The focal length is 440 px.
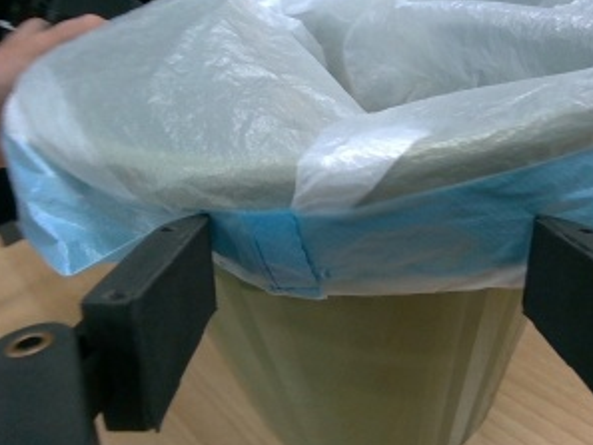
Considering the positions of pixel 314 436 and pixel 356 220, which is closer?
pixel 356 220

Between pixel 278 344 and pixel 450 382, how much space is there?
7.0 cm

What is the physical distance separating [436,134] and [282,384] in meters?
0.130

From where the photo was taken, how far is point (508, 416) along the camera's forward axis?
0.232 m

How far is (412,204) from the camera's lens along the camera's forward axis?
0.087 metres

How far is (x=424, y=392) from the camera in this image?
0.167 meters

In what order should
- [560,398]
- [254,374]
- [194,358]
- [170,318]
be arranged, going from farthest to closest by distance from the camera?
1. [194,358]
2. [560,398]
3. [254,374]
4. [170,318]

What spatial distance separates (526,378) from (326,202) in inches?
8.88

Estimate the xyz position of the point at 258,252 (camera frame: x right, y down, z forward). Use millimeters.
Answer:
(-8, 7, 99)

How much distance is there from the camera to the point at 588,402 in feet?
0.752

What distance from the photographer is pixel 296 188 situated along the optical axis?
9.0cm

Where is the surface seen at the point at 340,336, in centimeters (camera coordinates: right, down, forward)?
(1.5, 3.8, 14.6)

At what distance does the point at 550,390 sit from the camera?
23.8cm

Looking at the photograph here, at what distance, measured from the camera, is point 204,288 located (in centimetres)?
9.2

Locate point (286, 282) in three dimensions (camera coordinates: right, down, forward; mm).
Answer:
(-2, 14, 104)

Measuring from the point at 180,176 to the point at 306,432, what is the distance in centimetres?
14.8

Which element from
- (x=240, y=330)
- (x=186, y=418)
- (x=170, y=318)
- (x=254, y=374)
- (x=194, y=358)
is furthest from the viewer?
(x=194, y=358)

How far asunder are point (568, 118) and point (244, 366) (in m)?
0.155

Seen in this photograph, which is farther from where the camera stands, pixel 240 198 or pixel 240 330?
pixel 240 330

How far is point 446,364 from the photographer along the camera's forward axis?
0.518 feet

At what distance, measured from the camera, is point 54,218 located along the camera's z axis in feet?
0.477

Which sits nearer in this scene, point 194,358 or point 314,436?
point 314,436

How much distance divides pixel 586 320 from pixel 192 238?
0.244ft
